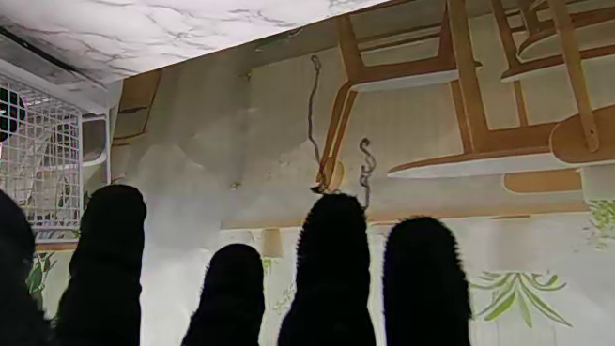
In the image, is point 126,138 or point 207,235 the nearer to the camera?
point 207,235

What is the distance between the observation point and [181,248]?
723mm

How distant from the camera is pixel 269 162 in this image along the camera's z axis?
2.320 ft

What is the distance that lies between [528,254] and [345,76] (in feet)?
0.992

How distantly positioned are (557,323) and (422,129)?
236 millimetres

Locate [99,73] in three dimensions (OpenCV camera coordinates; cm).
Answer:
(-21.4, -10.4, 50.2)

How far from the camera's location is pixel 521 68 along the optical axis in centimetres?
62.4

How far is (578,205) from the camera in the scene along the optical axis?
0.558m

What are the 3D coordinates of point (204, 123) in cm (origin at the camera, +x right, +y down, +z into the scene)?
(-16.0, -7.7, 77.8)

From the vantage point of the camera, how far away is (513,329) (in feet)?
1.782

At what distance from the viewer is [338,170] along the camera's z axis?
66.4cm

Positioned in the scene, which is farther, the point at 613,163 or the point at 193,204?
the point at 193,204

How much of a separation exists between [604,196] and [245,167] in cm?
39.6

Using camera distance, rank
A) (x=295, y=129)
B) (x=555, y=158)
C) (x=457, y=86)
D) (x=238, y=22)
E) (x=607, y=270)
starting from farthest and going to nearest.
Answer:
(x=295, y=129), (x=457, y=86), (x=555, y=158), (x=607, y=270), (x=238, y=22)

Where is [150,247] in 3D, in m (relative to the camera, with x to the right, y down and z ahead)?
(-0.237, 0.113, 0.748)

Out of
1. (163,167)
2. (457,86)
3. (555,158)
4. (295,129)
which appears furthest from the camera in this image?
(163,167)

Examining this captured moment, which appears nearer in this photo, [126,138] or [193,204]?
[193,204]

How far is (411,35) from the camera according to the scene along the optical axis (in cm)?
69.3

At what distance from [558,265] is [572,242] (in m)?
0.026

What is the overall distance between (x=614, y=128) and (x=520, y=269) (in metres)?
0.162

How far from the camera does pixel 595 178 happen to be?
0.560 meters

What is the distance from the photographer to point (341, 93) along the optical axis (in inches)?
27.59

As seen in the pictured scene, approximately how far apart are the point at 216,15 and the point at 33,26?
148 mm
